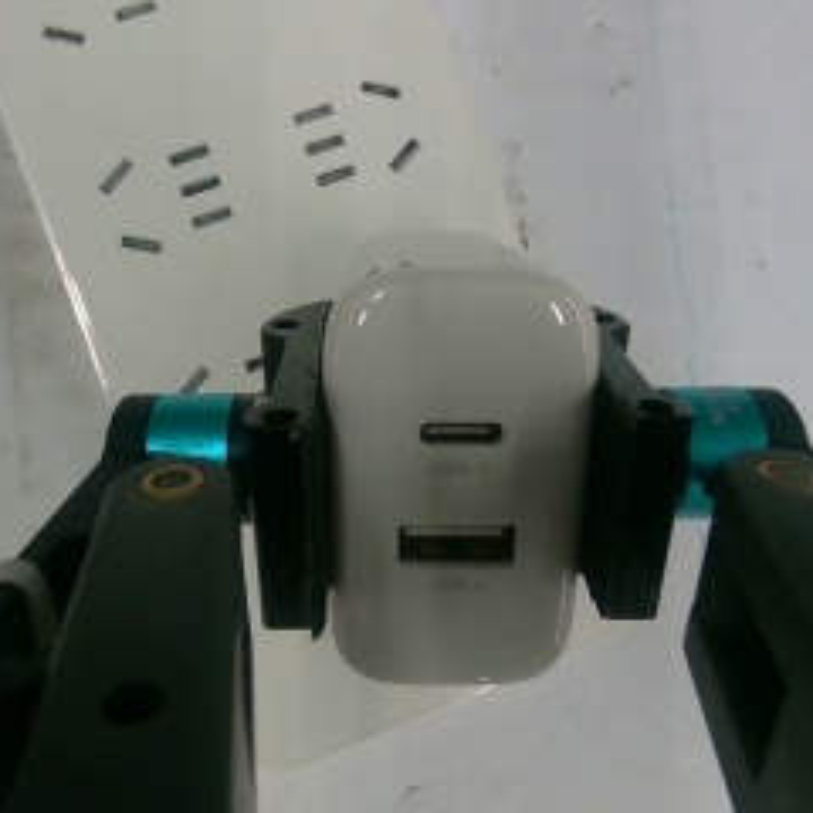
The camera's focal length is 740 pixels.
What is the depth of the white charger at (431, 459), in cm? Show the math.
Real size ≈ 3.0 cm
Edges: (333, 459), (584, 459)
Size in pixels = 584 − 333 = 251 px
Distance from the camera = focal length × real size ÷ size in pixels = 740 × 3.0 ÷ 251 = 8.8 cm
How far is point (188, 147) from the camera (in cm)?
14.0
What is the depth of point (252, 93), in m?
0.14
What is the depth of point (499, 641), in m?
0.10
